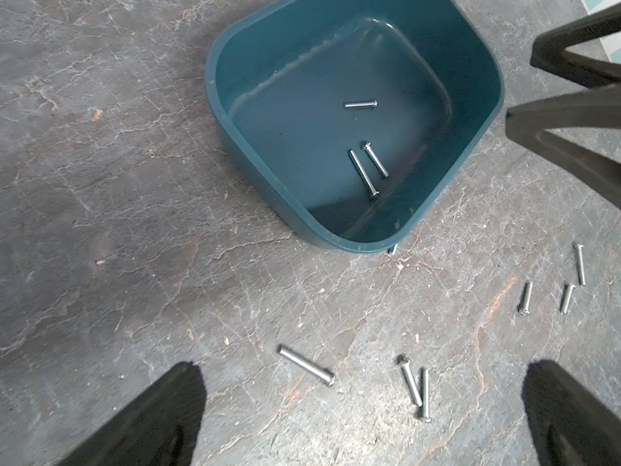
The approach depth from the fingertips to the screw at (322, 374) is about 0.088 metres.
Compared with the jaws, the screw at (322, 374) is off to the left.
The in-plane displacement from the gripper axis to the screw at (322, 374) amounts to 0.024 metres to the left and 0.116 metres down.
